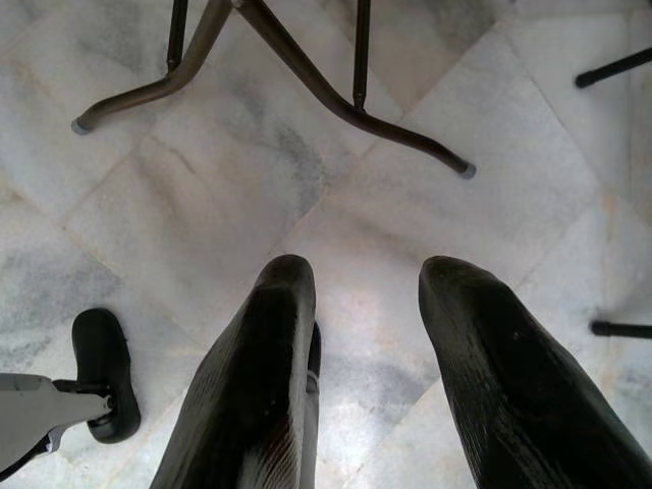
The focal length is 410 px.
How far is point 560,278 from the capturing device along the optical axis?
27.65 inches

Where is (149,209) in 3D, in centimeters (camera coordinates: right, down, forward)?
(-29.1, -5.1, 67.0)

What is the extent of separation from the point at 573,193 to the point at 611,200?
7.1cm

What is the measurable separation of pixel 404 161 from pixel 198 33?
39.4cm

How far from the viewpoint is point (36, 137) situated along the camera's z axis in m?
0.680

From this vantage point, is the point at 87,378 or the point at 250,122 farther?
the point at 250,122

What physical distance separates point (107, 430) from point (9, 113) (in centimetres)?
53.9

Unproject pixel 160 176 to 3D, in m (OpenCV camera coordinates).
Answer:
(-0.276, -0.105, 0.678)

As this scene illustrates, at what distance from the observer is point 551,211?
2.350 feet

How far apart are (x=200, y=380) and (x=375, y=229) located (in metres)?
0.629

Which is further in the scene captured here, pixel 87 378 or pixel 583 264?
pixel 583 264

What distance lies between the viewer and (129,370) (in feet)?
2.073

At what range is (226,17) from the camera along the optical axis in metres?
0.399

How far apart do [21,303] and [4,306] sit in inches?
1.03

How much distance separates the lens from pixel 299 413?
6.4 centimetres

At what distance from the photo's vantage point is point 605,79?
0.762 m

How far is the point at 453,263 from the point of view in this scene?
0.090 m

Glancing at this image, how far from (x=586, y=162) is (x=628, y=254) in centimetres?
17.5

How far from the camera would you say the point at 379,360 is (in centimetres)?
65.3

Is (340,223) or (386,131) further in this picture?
(340,223)

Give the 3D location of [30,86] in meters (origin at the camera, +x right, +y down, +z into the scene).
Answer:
(-0.504, -0.261, 0.693)
